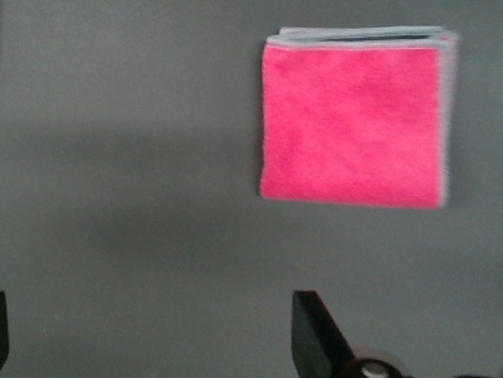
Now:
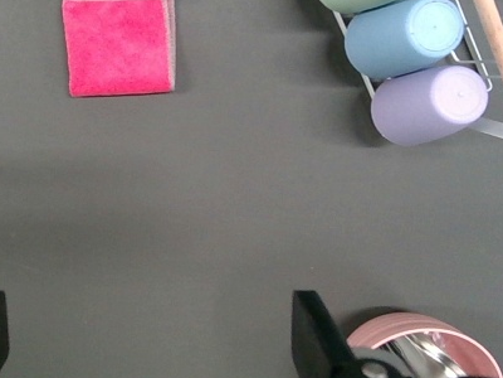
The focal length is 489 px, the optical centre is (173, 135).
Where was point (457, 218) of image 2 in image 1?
out of view
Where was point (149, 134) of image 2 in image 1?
[382, 267]
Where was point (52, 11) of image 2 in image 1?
[244, 63]
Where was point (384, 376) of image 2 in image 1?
on the gripper
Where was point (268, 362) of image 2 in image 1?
out of view
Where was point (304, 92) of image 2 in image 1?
out of view
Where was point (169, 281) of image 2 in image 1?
out of view
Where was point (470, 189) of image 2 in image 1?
out of view
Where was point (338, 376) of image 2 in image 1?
on the gripper
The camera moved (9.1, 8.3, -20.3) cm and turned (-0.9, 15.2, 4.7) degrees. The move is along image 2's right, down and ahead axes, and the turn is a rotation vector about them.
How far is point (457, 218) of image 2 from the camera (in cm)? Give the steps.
Match in image 1: out of view, so can't triangulate
Depth ≈ 60.9 cm
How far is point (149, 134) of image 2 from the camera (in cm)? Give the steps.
Match in image 1: (382, 267)
Lens distortion: small
Without the rotation = (382, 267) rotated by (0.9, -15.2, -4.7) degrees = (250, 238)
Shift in y = 238 − 134 = 104 px
Pixels from centre = 238 − 135 = 103 px
Depth = (focal length × move down − pixels from centre × move ahead) ÷ shift = (489 × 8.3 − 103 × (-20.3)) ÷ 104 = (4058.7 − (-2090.9)) ÷ 104 = 6149.6 ÷ 104 = 59.1 cm
